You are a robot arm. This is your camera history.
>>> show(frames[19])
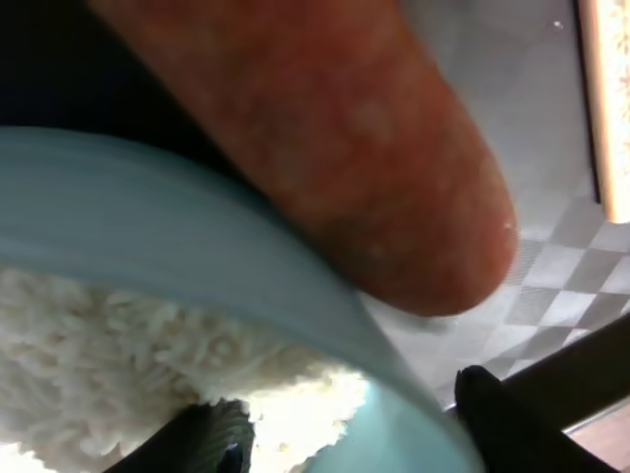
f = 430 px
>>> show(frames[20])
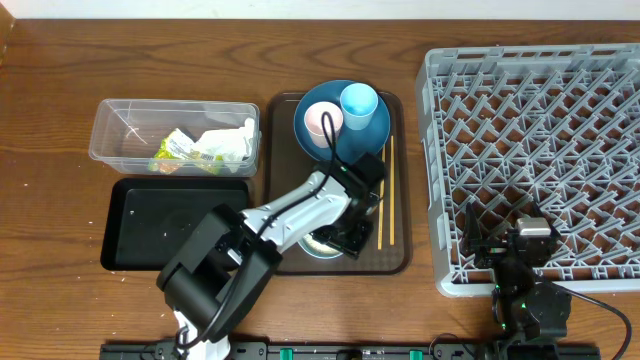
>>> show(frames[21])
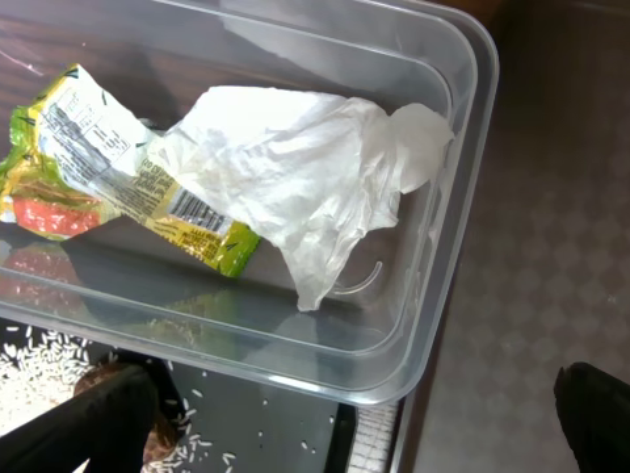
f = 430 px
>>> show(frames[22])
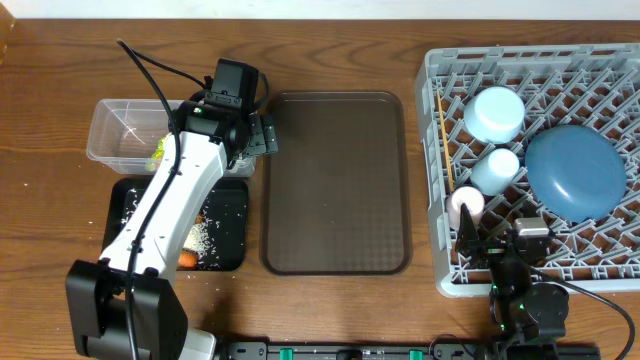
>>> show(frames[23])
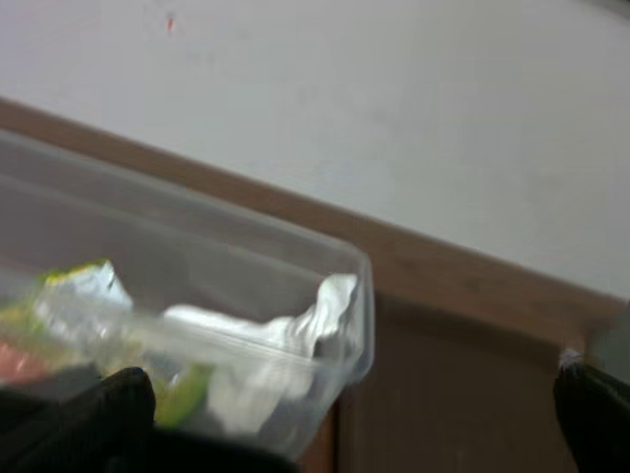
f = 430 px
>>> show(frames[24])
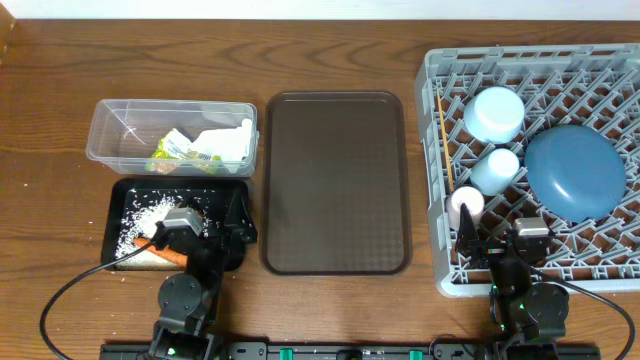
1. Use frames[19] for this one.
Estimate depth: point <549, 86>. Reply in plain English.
7.2 cm, roughly.
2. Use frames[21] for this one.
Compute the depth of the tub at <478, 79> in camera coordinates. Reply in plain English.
It's roughly 12.9 cm from the lens.
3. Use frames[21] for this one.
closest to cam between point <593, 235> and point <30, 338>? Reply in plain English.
Point <593, 235>, by the look of it.
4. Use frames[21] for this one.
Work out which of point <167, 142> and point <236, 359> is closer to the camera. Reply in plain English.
Closer: point <236, 359>
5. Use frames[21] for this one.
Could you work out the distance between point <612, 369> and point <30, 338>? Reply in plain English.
Estimated: 32.6 cm.
